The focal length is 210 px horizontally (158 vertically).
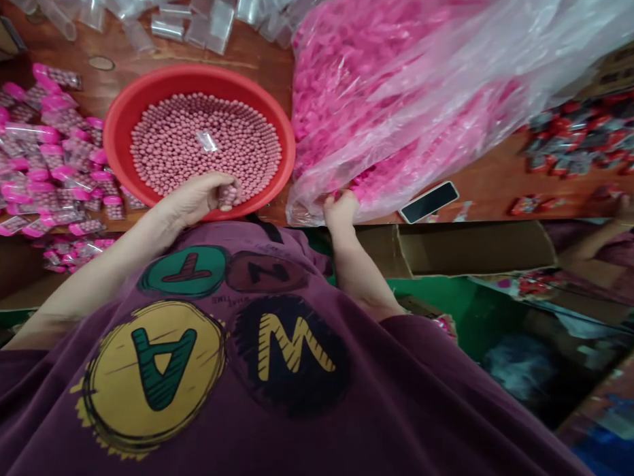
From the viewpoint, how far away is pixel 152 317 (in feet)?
0.416

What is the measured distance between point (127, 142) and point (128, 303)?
1.295 feet

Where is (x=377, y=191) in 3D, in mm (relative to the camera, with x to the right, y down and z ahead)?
(138, -153, 591)

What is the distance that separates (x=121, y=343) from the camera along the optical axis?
10.4 centimetres

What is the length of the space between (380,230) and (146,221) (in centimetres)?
68.5

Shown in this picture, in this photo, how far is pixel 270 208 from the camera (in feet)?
1.791

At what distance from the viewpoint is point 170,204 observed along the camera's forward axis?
0.238 metres

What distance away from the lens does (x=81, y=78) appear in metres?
0.274

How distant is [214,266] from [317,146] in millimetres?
389

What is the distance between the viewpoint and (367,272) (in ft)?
1.342

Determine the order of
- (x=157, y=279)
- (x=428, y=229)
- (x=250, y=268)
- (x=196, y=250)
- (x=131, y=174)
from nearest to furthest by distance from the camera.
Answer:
(x=157, y=279) < (x=196, y=250) < (x=250, y=268) < (x=131, y=174) < (x=428, y=229)

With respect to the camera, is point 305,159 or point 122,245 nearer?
point 122,245

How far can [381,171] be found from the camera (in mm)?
541

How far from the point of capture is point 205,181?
25.2 cm

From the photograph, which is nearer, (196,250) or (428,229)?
(196,250)

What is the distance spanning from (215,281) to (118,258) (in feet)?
0.505

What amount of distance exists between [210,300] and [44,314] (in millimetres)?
206

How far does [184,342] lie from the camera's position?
13.2cm

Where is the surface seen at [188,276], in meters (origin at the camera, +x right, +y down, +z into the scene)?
(-0.114, 0.046, 0.170)

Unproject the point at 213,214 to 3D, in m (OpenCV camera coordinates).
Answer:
(-0.204, -0.061, 0.390)

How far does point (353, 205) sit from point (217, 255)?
1.185 ft

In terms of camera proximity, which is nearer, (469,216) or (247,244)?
(247,244)

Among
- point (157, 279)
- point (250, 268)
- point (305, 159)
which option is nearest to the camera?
point (157, 279)
